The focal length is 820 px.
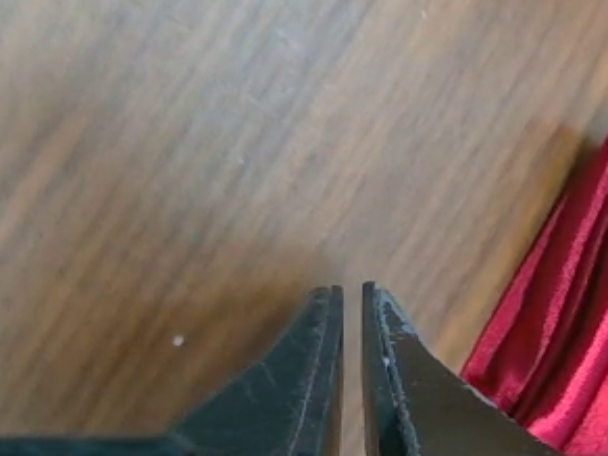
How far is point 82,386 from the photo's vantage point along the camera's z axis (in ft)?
0.482

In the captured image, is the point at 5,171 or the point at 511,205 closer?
the point at 5,171

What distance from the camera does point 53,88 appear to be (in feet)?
0.456

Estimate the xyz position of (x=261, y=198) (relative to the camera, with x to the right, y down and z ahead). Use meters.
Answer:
(-0.008, -0.006, 0.155)

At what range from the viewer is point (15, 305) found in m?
0.141

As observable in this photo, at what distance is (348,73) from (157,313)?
0.058 m

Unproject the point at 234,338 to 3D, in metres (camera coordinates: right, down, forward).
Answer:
(-0.013, 0.021, 0.156)

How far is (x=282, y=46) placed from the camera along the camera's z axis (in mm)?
153

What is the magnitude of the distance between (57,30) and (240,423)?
8.1 centimetres

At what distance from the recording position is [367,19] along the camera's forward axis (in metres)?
0.158

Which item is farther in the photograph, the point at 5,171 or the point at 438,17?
the point at 438,17

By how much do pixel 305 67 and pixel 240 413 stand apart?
0.081 metres

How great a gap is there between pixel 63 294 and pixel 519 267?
95 millimetres

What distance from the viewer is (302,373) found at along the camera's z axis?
0.355 ft

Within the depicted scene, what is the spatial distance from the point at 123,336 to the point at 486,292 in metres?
0.076

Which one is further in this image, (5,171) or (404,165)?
(404,165)

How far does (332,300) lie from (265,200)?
0.077 ft

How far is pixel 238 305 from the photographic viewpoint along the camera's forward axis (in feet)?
0.510

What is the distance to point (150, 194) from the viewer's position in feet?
0.483

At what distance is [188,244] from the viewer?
0.151m

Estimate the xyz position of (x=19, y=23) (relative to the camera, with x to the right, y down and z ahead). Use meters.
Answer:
(-0.046, -0.034, 0.136)
